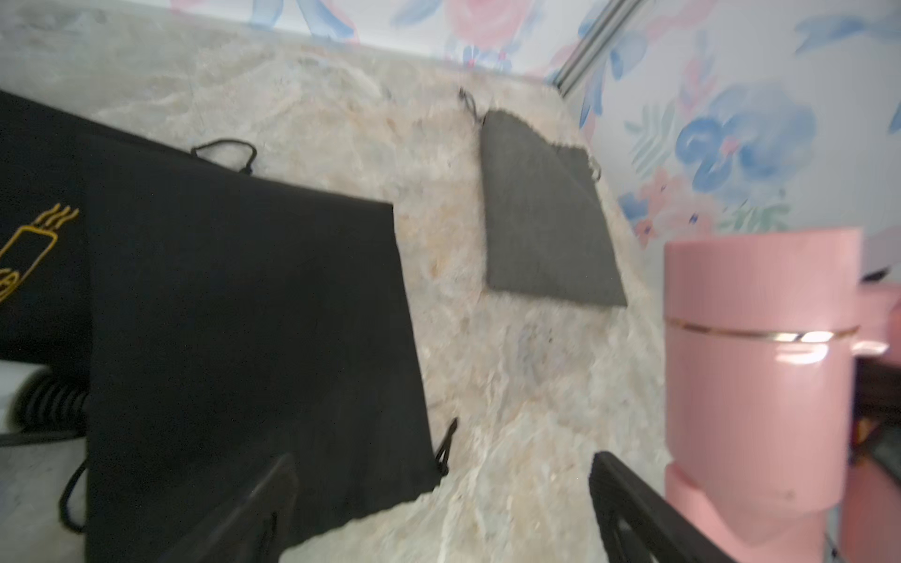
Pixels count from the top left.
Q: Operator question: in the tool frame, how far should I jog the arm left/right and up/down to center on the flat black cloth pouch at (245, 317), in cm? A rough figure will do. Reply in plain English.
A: The sideways and vertical offset from the gripper's axis to the flat black cloth pouch at (245, 317) is 14 centimetres to the left and 3 centimetres down.
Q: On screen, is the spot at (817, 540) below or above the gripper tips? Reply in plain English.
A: In the picture, the spot at (817, 540) is below the gripper tips.
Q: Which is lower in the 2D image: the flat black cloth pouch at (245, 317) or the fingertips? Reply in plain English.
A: In the 2D image, the fingertips appear lower than the flat black cloth pouch at (245, 317).
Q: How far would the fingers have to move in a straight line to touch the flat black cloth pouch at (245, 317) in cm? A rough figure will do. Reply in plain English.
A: Measured at the fingertips, my distance to the flat black cloth pouch at (245, 317) is 19 centimetres.
